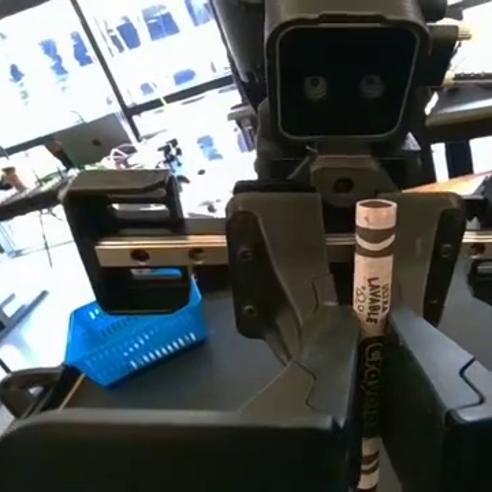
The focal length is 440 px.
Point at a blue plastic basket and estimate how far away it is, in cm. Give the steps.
Pixel: (116, 343)
Edges: (65, 351), (203, 322)
Span in pixels = √((203 − 65)² + (351 − 322)²) = 141 px
True span ≈ 15.4 cm
Distance from the camera = focal length × true span ÷ span in pixels = 440 × 15.4 ÷ 141 = 48.1 cm
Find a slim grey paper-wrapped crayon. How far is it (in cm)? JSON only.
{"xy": [375, 211], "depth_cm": 8.8}
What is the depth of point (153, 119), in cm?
300.3
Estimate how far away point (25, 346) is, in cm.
239.9
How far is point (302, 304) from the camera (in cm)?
12.1
